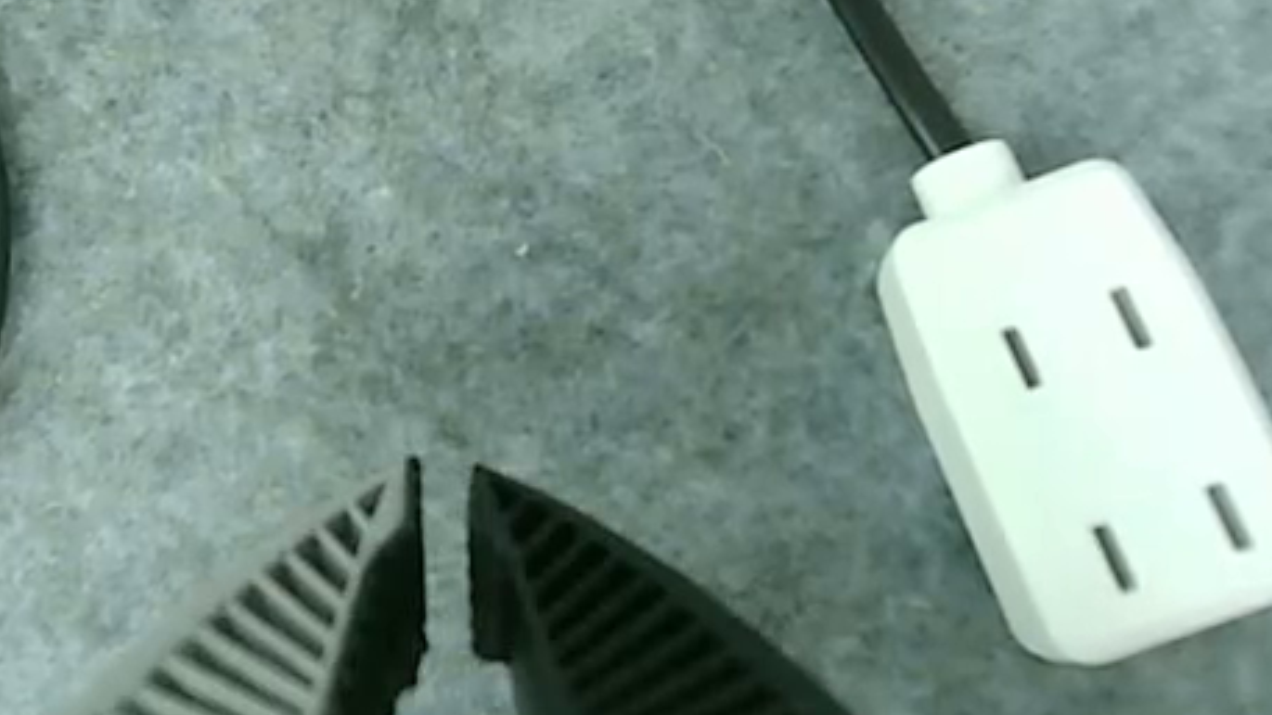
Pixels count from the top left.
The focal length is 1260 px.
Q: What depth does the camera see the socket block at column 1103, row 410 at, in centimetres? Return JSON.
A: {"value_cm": 13.2}
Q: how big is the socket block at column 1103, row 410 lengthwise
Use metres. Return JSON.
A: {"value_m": 0.056}
